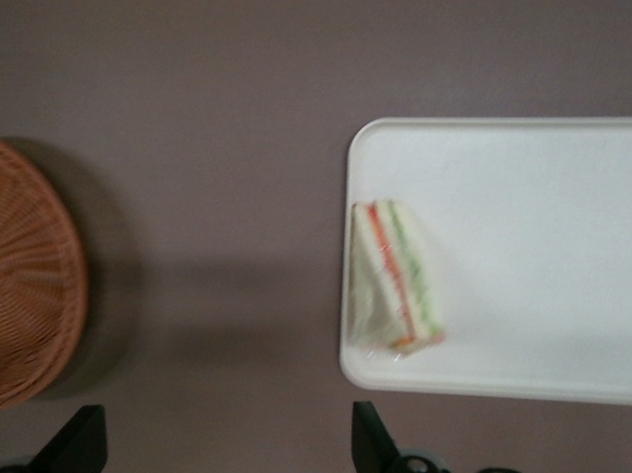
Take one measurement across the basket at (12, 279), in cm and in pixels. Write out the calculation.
Physical span ≈ 25.8 cm
Edge pixels: (11, 149), (11, 405)
Span in the image = 405 - 149 = 256 px
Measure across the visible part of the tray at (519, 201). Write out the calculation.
Physical span ≈ 27.1 cm
Edge pixels: (486, 120), (486, 395)
Span in the image = 395 - 120 = 275 px
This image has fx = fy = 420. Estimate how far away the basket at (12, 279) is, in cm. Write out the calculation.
Depth = focal length · physical span / span in the image = 420 · 25.8 / 256 = 42.3 cm
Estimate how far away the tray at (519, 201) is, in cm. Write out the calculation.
Depth = focal length · physical span / span in the image = 420 · 27.1 / 275 = 41.4 cm
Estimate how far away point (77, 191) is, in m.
0.447
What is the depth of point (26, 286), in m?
0.456
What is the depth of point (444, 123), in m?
0.395
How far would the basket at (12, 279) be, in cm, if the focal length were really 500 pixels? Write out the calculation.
Depth = focal length · physical span / span in the image = 500 · 25.8 / 256 = 50.4 cm
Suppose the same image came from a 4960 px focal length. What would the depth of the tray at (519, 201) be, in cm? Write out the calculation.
Depth = focal length · physical span / span in the image = 4960 · 27.1 / 275 = 488.8 cm
